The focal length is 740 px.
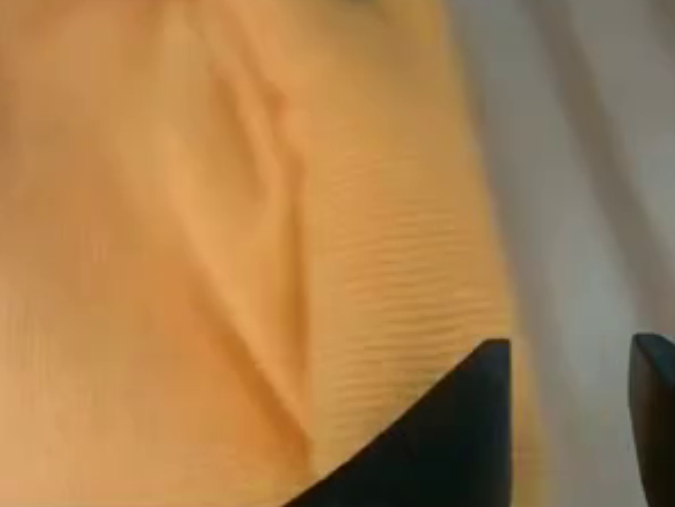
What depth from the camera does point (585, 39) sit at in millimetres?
159

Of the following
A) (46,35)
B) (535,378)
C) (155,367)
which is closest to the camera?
(535,378)

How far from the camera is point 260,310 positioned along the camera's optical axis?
0.513 feet

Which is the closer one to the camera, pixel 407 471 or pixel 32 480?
pixel 407 471

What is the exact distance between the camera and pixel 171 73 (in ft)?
0.621

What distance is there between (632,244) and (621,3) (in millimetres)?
58

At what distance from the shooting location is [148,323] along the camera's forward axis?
0.563ft

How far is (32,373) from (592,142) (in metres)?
0.131

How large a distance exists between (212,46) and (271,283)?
0.066m

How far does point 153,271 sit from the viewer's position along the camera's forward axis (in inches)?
6.91

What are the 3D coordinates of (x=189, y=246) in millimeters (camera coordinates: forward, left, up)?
(174, 31, 2)

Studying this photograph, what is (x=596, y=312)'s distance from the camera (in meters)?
0.141

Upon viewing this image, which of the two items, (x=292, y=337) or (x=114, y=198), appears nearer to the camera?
(x=292, y=337)

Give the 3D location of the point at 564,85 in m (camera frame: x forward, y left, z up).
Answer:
(0.157, -0.050, 0.038)

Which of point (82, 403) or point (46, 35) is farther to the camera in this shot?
point (46, 35)

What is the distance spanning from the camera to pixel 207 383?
0.532ft

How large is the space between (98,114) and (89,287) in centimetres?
4.4

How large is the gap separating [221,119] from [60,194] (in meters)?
0.043

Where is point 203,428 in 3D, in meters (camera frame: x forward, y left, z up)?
(0.159, 0.026, -0.035)

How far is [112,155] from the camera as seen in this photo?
0.620 ft

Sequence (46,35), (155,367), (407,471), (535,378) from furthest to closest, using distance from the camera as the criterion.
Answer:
(46,35) → (155,367) → (535,378) → (407,471)

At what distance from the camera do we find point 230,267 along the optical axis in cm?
16.3
